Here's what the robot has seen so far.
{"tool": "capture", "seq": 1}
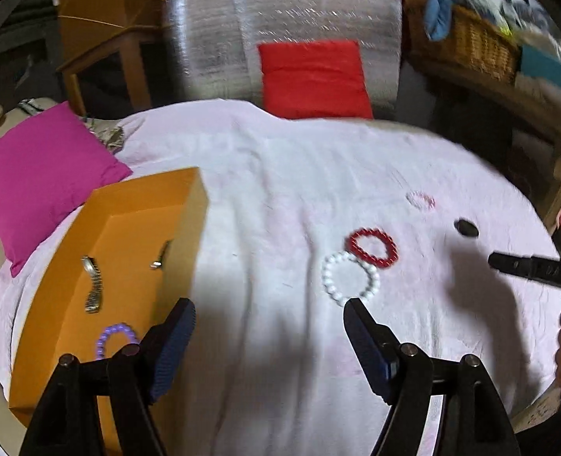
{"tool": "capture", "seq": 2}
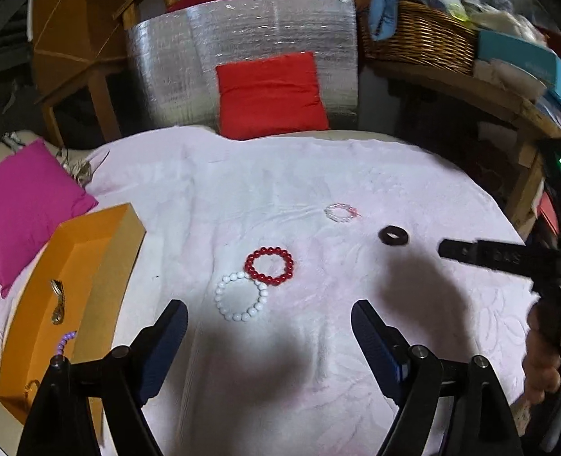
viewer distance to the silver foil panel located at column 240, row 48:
797 mm
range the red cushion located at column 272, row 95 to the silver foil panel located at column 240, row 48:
295 mm
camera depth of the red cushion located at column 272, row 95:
801 mm
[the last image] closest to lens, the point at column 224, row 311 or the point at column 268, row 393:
the point at column 268, row 393
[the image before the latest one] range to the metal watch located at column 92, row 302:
214 mm
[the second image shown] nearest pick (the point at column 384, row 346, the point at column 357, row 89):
the point at column 384, row 346
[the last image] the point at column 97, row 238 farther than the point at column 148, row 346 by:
290 mm
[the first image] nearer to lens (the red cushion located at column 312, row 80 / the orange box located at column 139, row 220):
the orange box
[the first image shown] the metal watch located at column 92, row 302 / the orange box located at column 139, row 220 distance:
151 mm
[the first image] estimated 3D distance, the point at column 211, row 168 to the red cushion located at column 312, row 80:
576 mm
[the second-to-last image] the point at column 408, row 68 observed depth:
789 mm
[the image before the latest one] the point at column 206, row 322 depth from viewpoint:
214 mm
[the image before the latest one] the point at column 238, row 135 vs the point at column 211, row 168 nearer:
the point at column 211, row 168
